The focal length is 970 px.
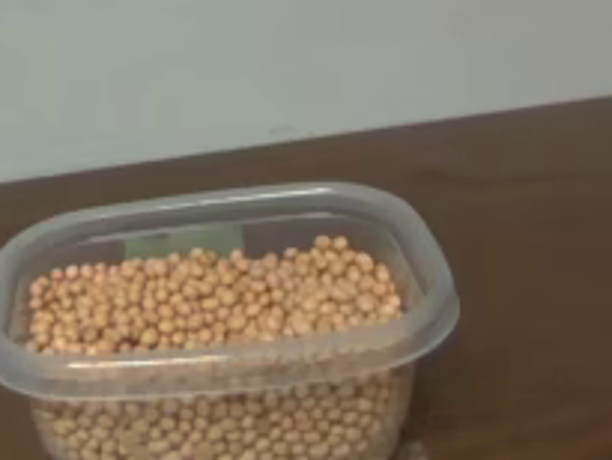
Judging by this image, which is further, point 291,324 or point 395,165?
point 395,165

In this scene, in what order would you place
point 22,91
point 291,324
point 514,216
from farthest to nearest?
point 22,91, point 514,216, point 291,324

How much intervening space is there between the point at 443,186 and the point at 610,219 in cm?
8.4

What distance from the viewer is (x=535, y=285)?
1.540ft

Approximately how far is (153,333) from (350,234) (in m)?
0.09

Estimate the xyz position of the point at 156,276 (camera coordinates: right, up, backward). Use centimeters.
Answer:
(-5.7, -1.8, -37.6)

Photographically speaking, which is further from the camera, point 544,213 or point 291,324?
point 544,213

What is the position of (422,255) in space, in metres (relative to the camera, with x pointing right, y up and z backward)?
(0.037, -0.009, -0.348)

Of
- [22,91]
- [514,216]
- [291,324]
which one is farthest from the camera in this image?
[22,91]

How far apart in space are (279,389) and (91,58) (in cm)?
33.3

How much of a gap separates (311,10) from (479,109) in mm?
126

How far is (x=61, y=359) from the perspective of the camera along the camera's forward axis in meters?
0.29

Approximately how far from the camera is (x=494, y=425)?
15.01 inches

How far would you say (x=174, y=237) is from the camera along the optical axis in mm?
390

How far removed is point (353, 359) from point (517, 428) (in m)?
0.10

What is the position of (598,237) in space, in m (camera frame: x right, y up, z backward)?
(0.131, -0.005, -0.504)

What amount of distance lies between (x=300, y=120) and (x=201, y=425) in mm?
340

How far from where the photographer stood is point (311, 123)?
0.63m

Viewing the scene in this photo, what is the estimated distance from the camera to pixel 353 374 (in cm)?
30.5

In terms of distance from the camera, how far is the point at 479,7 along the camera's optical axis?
0.62 metres

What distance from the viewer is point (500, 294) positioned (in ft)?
1.52

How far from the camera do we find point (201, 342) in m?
0.34
